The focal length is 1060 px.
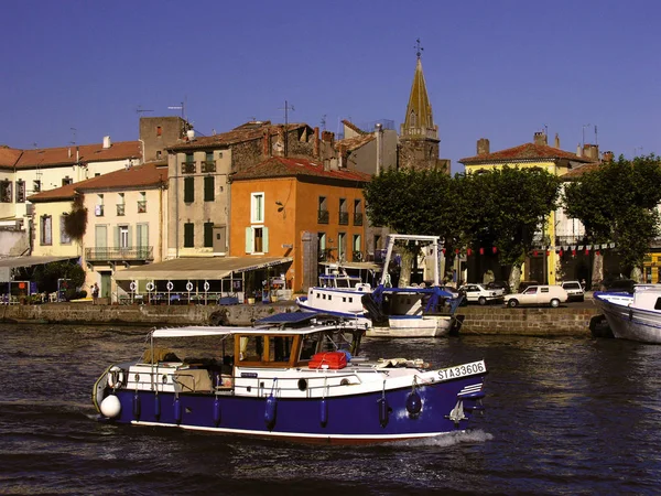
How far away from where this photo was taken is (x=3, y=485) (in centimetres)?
2469

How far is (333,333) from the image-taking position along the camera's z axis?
2848cm

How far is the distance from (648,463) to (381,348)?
984 inches

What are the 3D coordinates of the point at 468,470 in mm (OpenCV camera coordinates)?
(3253, 5222, 25031)

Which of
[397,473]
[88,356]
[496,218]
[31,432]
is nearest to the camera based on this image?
[397,473]

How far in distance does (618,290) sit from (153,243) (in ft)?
108

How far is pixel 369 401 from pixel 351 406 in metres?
0.49

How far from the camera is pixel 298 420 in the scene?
26609mm

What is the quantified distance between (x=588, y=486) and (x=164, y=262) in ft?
174

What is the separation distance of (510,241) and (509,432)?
4169 cm

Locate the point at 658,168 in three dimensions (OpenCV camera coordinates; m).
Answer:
(20.58, -5.02, 66.81)

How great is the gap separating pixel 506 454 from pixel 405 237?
34.2 meters

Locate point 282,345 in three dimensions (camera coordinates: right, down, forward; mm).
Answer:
(-1250, 2543, 27750)

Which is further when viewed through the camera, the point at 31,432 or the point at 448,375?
the point at 31,432

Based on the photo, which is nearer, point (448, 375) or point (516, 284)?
point (448, 375)

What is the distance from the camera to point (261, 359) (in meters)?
27.7

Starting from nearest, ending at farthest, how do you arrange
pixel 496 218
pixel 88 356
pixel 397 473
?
1. pixel 397 473
2. pixel 88 356
3. pixel 496 218

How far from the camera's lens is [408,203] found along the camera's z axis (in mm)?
68938

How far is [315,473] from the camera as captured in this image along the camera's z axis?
2473 centimetres

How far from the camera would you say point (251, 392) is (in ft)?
89.5

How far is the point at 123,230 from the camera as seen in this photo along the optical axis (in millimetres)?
79062

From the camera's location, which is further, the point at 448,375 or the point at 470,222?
the point at 470,222

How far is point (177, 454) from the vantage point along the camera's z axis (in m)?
26.8
